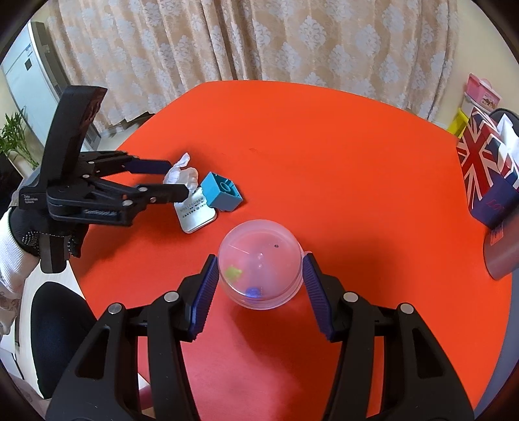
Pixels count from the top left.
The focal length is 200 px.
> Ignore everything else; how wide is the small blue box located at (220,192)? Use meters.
0.044 m wide.
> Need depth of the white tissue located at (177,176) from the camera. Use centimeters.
About 18.7 cm.
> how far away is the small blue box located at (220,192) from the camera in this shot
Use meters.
It's 0.177 m away.
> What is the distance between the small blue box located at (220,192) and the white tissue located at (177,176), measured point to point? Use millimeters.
About 52 mm.
